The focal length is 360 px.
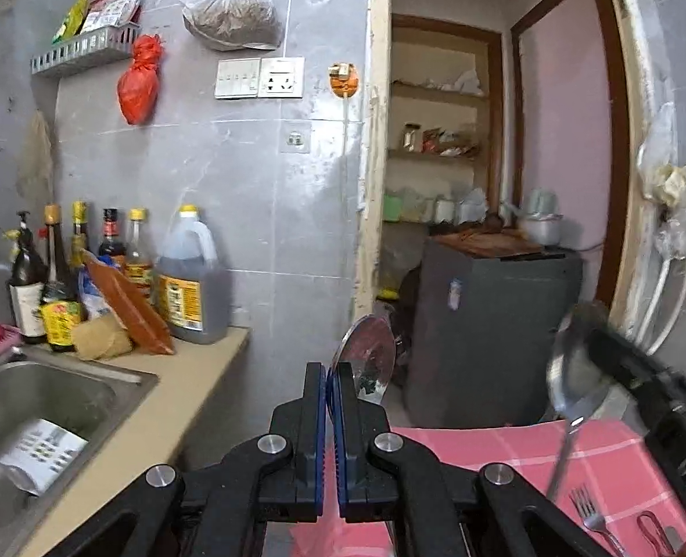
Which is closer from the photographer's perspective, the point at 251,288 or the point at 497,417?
the point at 251,288

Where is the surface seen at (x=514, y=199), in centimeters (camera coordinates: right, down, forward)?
(91.8, -42.0, 172.8)

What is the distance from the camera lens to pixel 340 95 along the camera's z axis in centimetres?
60.8

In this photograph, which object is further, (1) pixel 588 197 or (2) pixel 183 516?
(1) pixel 588 197

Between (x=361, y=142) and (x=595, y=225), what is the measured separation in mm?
977

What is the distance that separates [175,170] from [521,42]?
74.07 inches

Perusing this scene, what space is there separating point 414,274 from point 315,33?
126.7cm

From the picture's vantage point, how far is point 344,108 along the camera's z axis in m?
0.619

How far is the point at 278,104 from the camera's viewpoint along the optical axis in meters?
0.611

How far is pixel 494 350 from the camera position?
3.754 ft

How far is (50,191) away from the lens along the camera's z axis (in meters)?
0.607

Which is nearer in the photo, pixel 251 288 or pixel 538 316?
pixel 251 288

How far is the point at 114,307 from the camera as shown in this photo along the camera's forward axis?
0.494 m

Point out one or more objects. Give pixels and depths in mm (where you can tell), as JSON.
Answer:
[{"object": "fork", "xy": [601, 521]}, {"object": "grey cabinet", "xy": [495, 330], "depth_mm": 1122}, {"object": "metal spoon", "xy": [369, 350], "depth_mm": 138}, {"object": "pink checked table", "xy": [617, 452]}, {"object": "steel sink", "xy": [13, 411]}, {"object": "beige counter", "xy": [193, 388], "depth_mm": 480}]

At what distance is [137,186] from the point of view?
64.3cm

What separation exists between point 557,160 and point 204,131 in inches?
55.46

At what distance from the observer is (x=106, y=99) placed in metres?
0.595

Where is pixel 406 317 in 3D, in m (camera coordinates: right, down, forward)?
(0.314, 0.191, 1.736)
